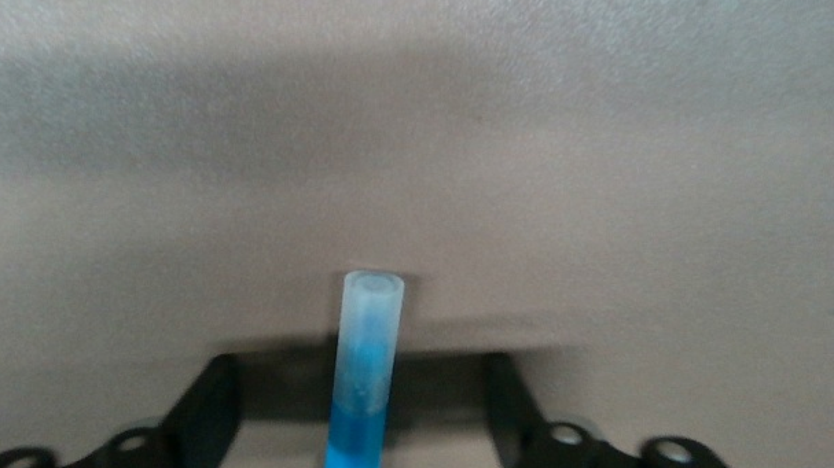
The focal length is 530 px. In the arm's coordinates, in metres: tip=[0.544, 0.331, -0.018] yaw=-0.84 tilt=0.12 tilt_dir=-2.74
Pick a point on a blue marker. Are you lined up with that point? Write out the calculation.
Blue marker: pixel (374, 293)
Spot straight below the gripper: (362, 371)
Error right in the picture ≈ 0.006 m
Error up in the picture ≈ 0.040 m
Picture right, in the arm's axes = (cos(yaw), sin(yaw)) = (cos(-0.84), sin(-0.84)) = (0.667, -0.745)
Picture up, in the arm's axes = (-sin(yaw), cos(yaw)) = (0.745, 0.667)
Move = error right * picture right + error up * picture up = 0.006 * (0.667, -0.745) + 0.040 * (0.745, 0.667) = (0.034, 0.022) m
New position = tip + move = (0.544, 0.331) + (0.034, 0.022) = (0.578, 0.353) m
Distance to move = sqrt(0.034^2 + 0.022^2) = 0.040 m
Lined up (within 0.02 m)? 0.040 >= 0.02, so no
